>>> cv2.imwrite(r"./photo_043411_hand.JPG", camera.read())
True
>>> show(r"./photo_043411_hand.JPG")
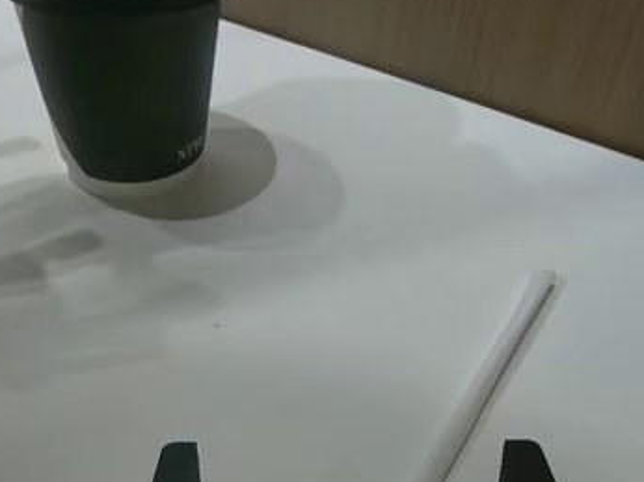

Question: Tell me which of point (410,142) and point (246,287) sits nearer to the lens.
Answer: point (246,287)

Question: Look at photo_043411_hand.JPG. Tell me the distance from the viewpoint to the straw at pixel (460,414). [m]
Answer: 0.25

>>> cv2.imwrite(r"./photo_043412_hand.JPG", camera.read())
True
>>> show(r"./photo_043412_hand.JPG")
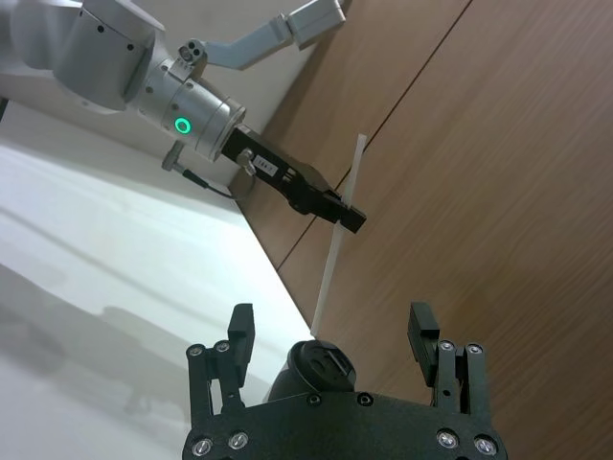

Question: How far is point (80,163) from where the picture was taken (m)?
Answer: 0.67

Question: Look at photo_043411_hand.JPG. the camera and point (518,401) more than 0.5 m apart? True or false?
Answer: False

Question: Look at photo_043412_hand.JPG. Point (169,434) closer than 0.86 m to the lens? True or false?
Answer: True

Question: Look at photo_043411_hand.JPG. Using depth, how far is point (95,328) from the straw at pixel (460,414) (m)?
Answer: 0.13

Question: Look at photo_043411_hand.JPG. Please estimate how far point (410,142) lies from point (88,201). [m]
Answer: 0.16

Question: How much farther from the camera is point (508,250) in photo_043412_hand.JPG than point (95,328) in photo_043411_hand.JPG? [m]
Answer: 0.21

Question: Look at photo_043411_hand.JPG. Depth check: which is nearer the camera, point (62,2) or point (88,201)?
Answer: point (62,2)

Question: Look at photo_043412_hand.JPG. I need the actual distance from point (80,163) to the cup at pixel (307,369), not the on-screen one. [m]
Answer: 0.56

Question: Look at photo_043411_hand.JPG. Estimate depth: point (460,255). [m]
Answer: 0.32

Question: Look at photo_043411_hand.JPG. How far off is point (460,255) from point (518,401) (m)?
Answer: 0.08

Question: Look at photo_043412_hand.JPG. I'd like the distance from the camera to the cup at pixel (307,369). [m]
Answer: 0.40

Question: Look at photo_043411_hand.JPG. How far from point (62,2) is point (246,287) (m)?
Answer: 0.12

